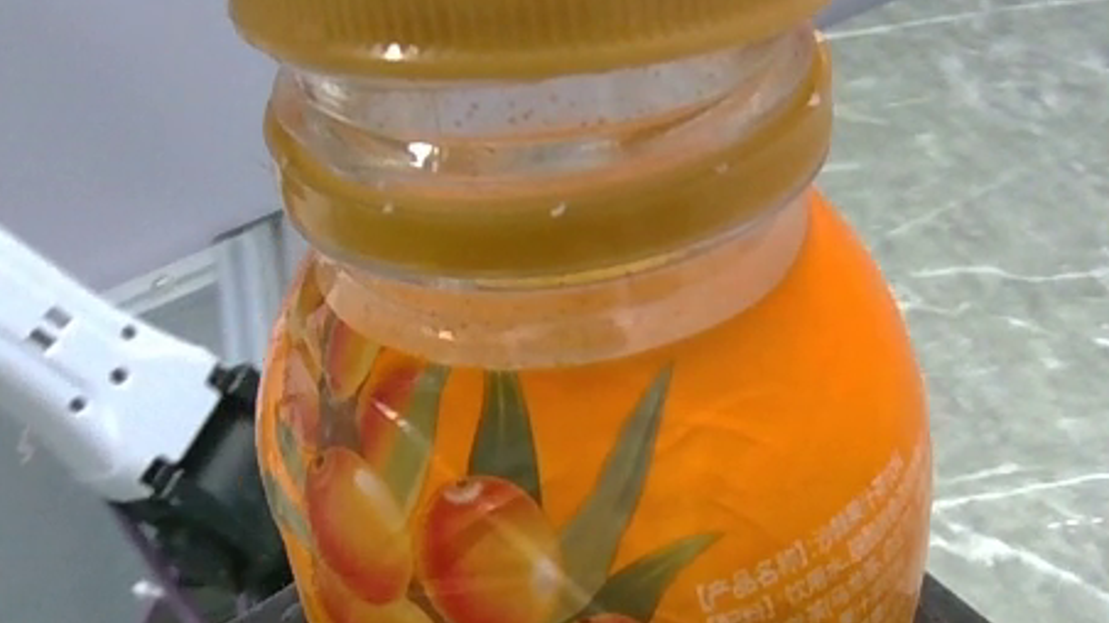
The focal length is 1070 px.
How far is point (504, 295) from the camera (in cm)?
6.9
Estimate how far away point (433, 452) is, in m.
0.073
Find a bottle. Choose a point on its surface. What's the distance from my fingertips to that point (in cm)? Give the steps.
Where the fingertips would meet: pixel (633, 565), depth ≈ 14.9 cm
Bottle: pixel (592, 418), depth ≈ 7.3 cm
Ahead = object depth - fingertip depth = 7.3 - 14.9 = -7.6 cm
Right of the fingertips ≈ 0.0 cm
Down from the fingertips ≈ -2.0 cm
Straight-line distance = sqrt(ahead^2 + right^2 + down^2) = sqrt((-7.6)^2 + 0.0^2 + (-2.0)^2) = 7.9 cm
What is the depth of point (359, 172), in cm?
6.6
